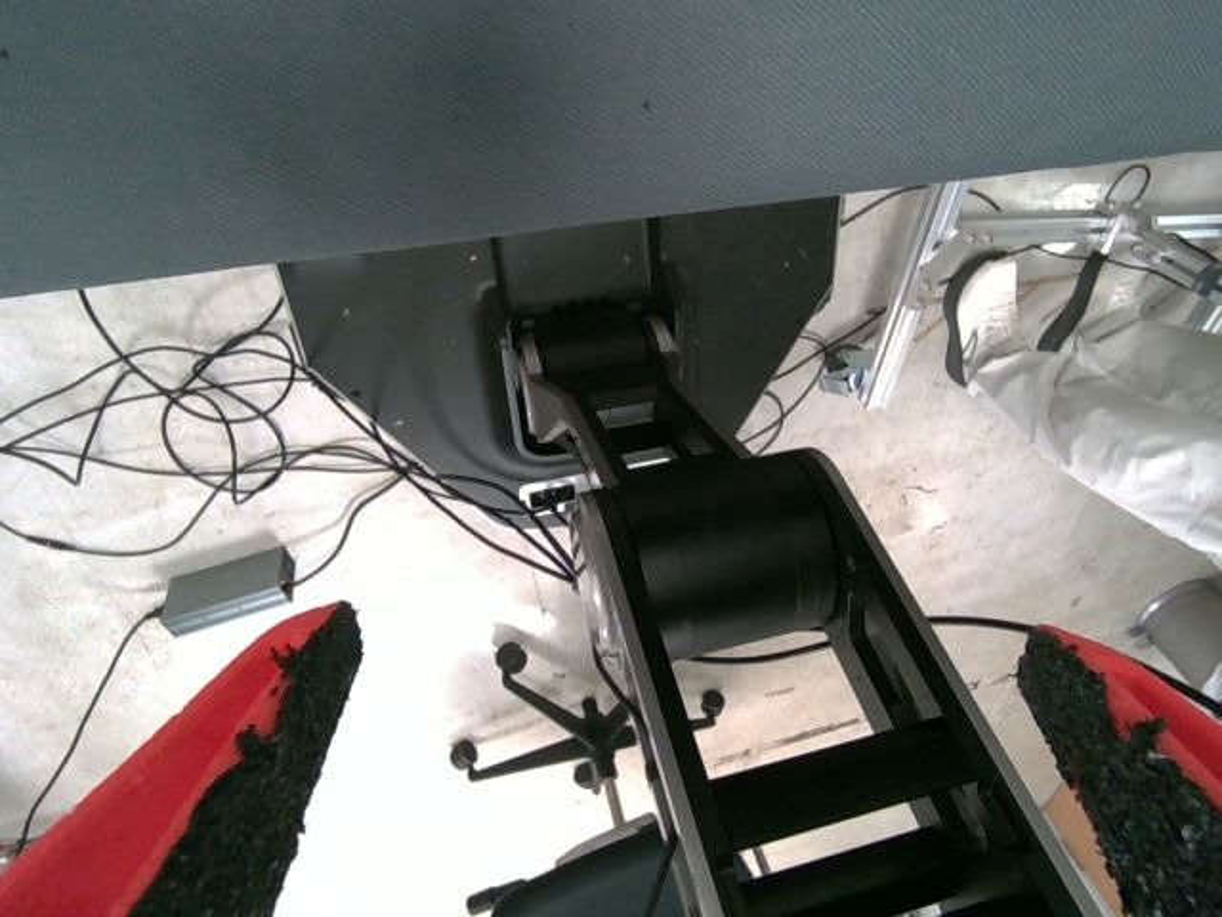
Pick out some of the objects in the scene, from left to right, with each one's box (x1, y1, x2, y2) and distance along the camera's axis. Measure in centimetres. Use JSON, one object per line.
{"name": "grey power adapter", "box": [160, 546, 296, 636], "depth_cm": 126.0}
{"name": "black office chair", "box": [451, 642, 726, 793], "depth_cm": 173.2}
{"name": "aluminum frame", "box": [861, 181, 1222, 411], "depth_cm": 106.0}

